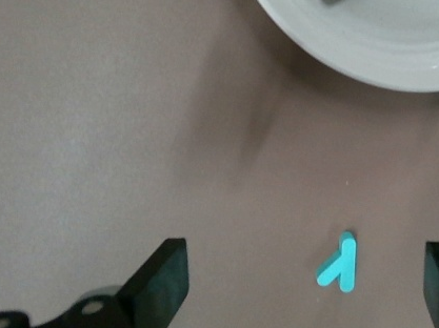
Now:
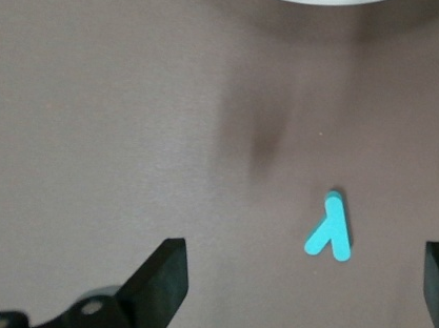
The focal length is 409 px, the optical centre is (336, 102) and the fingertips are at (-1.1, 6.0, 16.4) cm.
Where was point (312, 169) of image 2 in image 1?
[333, 211]
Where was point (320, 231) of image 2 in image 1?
[333, 266]
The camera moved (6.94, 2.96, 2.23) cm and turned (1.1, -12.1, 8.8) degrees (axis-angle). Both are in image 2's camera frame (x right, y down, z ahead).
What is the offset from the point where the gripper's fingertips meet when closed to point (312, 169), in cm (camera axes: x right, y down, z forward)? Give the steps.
Same point in image 1: (333, 211)
Lens distortion: small
With the camera's turn undone = (333, 211) rotated by (-1.1, 12.1, -8.8) degrees = (439, 215)
Disparity in x = 439 - 312 = 127 px
Pixels from centre = 439 - 336 = 103 px
Depth = (focal length * move right - pixels from centre * move ahead) / disparity = (409 * 6.94 - 103 * 2.23) / 127 = (2838.46 - 229.69) / 127 = 2608.77 / 127 = 20.5 cm
Right of the camera = (x - centre x) * depth / focal length = (312 - 336) * 20.5 / 409 = -1.2 cm
Down from the camera = (y - centre y) * depth / focal length = (169 - 102) * 20.5 / 409 = 3.4 cm
From the fingertips = (right, down, depth) - fingertips = (-1.2, 3.4, 20.5) - (-1.1, 6.0, 16.4) = (-0.1, -2.6, 4.1) cm
Between the fingers? no
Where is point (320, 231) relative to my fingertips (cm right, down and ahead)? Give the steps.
Same point in image 1: (333, 266)
Lens distortion: small
With the camera's turn undone = (333, 266) rotated by (-1.1, 12.1, -8.8) degrees = (448, 272)
Disparity in x = 448 - 320 = 128 px
Pixels from centre = 448 - 336 = 112 px
Depth = (focal length * move right - pixels from centre * move ahead) / disparity = (409 * 6.94 - 112 * 2.23) / 128 = (2838.46 - 249.76) / 128 = 2588.7 / 128 = 20.2 cm
Right of the camera = (x - centre x) * depth / focal length = (320 - 336) * 20.2 / 409 = -0.8 cm
Down from the camera = (y - centre y) * depth / focal length = (231 - 102) * 20.2 / 409 = 6.4 cm
From the fingertips = (right, down, depth) - fingertips = (-0.8, 6.4, 20.2) - (-1.1, 6.0, 16.4) = (0.3, 0.4, 3.8) cm
Between the fingers? no
